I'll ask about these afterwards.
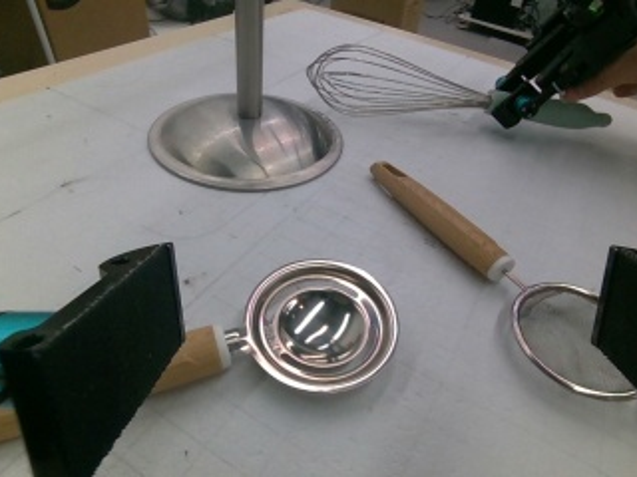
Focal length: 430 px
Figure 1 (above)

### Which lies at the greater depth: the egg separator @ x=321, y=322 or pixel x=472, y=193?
pixel x=472, y=193

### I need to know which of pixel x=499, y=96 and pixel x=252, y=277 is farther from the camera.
pixel x=499, y=96

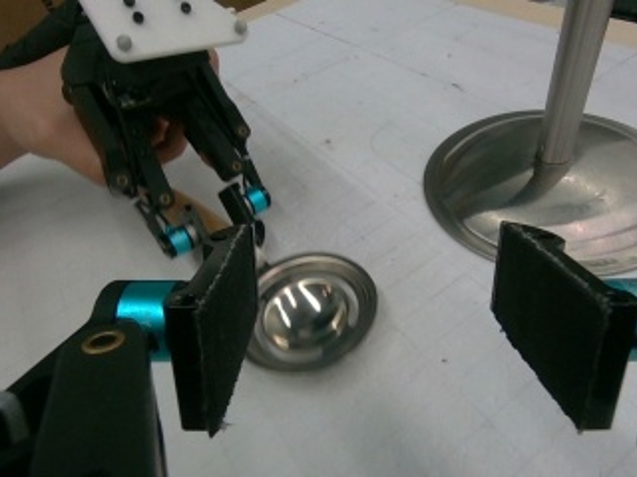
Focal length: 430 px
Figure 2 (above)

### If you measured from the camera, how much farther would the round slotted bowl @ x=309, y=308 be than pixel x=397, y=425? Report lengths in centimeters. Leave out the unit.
4.4

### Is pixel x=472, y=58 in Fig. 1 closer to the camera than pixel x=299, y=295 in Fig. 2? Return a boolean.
False

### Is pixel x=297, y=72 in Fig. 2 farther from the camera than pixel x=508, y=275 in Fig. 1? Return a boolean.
True

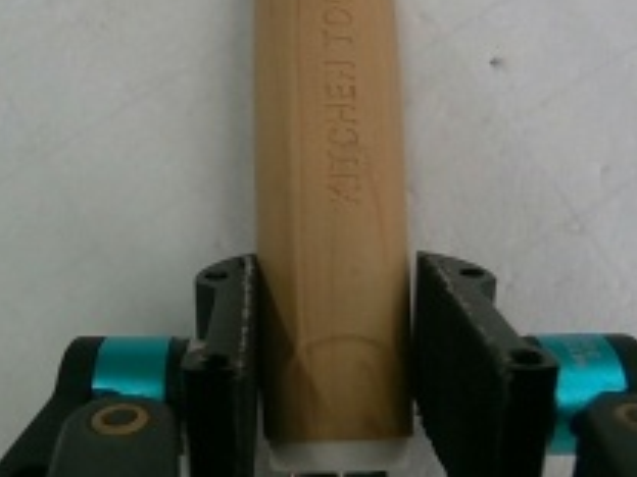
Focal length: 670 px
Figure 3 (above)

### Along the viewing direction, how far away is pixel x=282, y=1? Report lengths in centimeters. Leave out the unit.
9.7

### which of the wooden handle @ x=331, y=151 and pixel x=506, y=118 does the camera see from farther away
pixel x=506, y=118

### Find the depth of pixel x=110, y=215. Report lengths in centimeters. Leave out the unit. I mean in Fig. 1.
26.1

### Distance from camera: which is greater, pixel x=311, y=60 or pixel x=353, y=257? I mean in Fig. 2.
pixel x=311, y=60

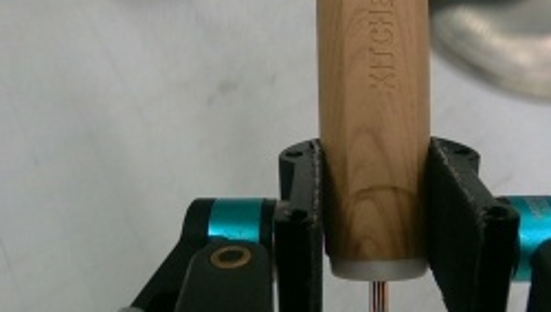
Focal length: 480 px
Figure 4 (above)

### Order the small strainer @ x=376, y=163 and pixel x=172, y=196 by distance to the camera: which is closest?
small strainer @ x=376, y=163

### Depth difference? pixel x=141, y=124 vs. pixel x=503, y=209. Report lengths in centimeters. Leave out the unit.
15.1

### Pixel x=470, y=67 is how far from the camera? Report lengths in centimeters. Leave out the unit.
21.2

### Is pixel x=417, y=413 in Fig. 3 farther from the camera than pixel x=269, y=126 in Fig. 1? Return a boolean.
False

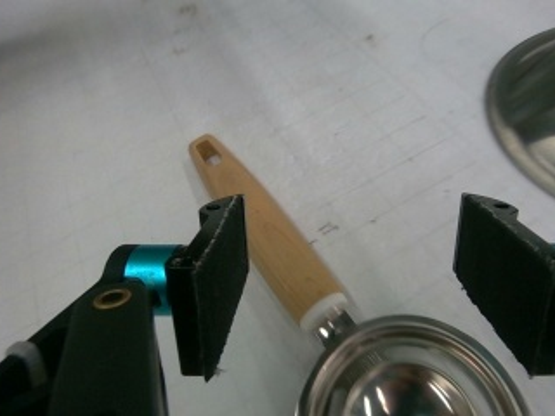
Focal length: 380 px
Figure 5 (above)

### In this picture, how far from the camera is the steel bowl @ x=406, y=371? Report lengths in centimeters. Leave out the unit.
12.2

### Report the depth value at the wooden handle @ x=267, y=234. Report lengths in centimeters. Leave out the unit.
15.5

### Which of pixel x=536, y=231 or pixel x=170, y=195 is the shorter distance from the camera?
pixel x=536, y=231

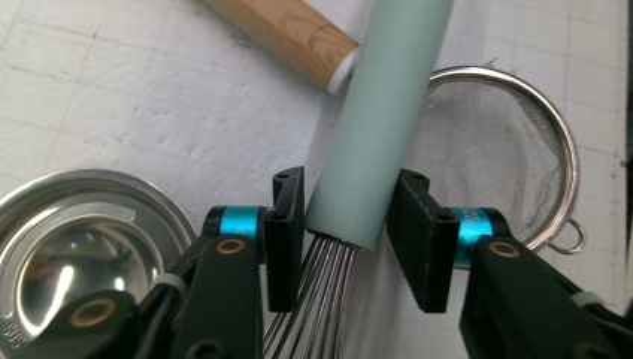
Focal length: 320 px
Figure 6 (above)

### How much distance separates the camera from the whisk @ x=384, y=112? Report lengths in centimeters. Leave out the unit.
8.2

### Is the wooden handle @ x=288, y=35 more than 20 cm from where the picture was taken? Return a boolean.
False

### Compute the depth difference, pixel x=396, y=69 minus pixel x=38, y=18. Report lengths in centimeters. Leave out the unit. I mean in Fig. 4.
-17.0

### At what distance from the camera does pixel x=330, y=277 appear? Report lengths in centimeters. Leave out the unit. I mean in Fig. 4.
17.9

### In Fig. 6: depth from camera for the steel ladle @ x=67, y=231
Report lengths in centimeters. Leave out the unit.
9.9

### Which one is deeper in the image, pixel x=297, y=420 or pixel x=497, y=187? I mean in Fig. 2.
pixel x=497, y=187

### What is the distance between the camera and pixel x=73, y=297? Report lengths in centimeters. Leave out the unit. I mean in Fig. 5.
18.4

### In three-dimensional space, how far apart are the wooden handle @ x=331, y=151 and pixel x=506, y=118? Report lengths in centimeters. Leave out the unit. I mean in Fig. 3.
4.1

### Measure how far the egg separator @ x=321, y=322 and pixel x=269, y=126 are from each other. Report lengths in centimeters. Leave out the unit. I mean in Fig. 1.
20.0

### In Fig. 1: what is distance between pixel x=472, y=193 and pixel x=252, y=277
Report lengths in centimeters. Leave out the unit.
18.2

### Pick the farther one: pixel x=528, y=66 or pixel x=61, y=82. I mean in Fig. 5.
pixel x=61, y=82

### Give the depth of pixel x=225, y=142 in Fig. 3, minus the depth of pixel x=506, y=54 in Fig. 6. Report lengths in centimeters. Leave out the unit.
-2.2

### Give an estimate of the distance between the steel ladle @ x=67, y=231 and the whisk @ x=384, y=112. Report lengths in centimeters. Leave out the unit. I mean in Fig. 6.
10.1

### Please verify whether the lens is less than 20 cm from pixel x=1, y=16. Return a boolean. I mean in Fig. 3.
True

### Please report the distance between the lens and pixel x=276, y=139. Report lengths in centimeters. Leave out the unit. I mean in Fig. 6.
12.2

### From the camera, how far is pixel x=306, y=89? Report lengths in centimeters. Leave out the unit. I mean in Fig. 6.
12.7

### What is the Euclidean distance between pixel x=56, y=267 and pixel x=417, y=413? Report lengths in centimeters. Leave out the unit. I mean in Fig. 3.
6.3

